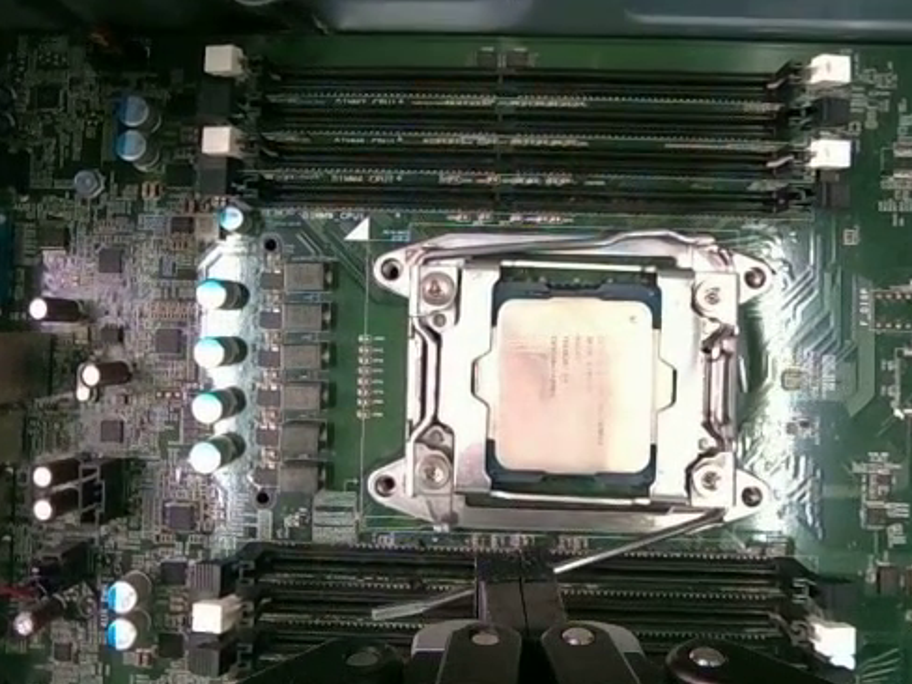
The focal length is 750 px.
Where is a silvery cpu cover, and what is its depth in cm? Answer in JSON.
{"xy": [699, 382], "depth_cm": 18.5}
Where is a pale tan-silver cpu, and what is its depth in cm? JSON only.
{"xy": [574, 389], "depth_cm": 18.4}
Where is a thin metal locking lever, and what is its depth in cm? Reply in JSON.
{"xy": [636, 544], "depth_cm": 18.8}
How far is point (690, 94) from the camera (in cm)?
19.1
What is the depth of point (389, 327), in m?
0.193
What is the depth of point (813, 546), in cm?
18.9
